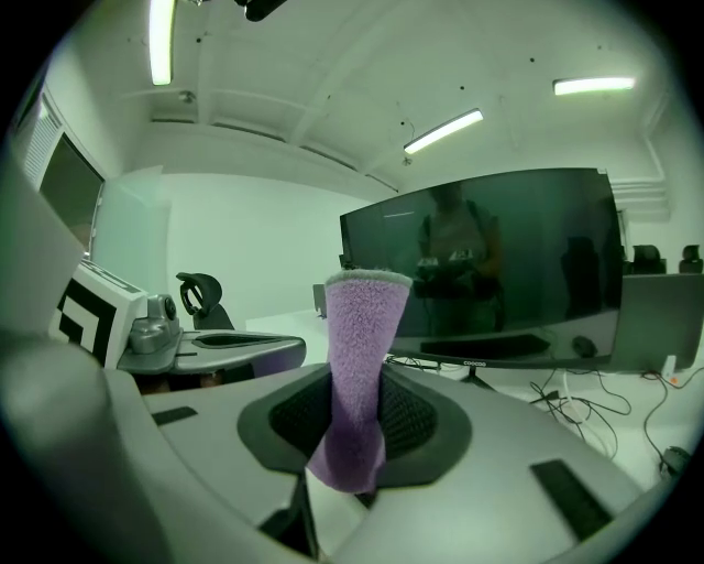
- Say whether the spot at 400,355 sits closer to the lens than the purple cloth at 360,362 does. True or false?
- False.
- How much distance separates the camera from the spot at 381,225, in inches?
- Close to 14.3 in.
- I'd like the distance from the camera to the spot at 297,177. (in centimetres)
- About 234.1 cm from the camera.
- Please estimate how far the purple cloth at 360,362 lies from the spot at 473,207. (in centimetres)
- The distance is about 32.1 cm.
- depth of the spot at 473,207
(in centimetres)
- Depth: 25.0 cm.
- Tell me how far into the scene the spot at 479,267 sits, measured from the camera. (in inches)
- Roughly 10.2 in from the viewpoint.
